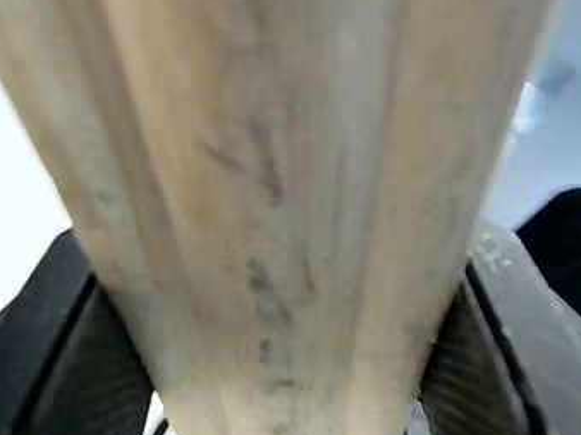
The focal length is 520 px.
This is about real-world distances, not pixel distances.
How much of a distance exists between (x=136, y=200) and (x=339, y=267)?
0.02m

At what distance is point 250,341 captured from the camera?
0.218 ft

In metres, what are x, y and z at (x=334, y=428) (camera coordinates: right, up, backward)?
(0.007, -0.032, -0.081)

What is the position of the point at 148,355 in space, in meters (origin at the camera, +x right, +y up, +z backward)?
(-0.019, -0.019, -0.072)

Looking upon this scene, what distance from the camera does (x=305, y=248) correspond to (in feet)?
0.18

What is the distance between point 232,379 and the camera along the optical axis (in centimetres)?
7.3

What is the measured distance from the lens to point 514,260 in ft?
0.22

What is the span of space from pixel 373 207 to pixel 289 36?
0.80 inches

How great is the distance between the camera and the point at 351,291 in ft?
0.20

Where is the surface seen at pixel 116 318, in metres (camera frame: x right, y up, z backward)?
(-0.022, -0.013, -0.068)

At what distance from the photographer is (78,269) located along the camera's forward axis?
68 mm

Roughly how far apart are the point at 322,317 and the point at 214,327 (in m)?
0.01

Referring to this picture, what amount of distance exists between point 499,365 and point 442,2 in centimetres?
3.9

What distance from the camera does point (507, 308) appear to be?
6.1 cm

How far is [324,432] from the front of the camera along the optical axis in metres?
0.08

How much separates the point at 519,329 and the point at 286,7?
0.144ft

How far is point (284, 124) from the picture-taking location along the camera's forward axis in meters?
0.05
